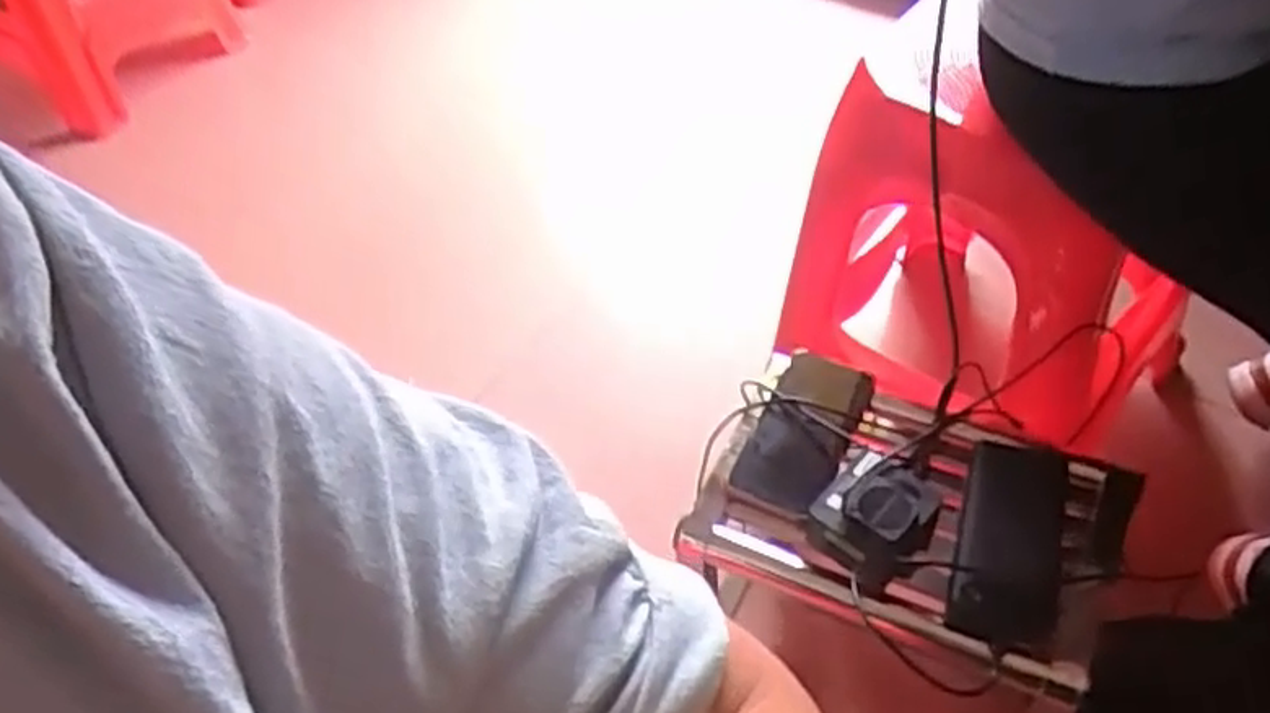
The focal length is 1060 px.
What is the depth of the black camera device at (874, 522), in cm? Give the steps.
Edges: (917, 472), (840, 565)
Actual size ≈ 9.1 cm
Size in pixels = √((917 - 840)² + (565 - 472)²) = 121 px
Distance from the camera = focal length × actual size / size in pixels = 1060 × 9.1 / 121 = 79.7 cm
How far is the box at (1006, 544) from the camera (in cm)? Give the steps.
Edges: (1023, 447), (997, 645)
Actual size ≈ 14.9 cm
Size in pixels = √((1023 - 997)² + (645 - 447)²) = 200 px
Distance from the camera = focal length × actual size / size in pixels = 1060 × 14.9 / 200 = 79.0 cm
